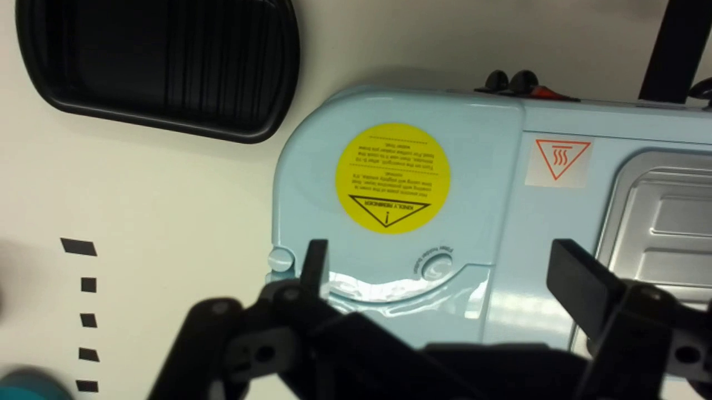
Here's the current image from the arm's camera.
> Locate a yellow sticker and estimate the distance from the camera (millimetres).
x=391, y=177, 232mm
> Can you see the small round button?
yes
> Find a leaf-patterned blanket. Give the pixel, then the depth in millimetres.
not in view
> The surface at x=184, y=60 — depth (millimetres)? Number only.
416
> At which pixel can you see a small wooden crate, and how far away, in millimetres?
not in this picture
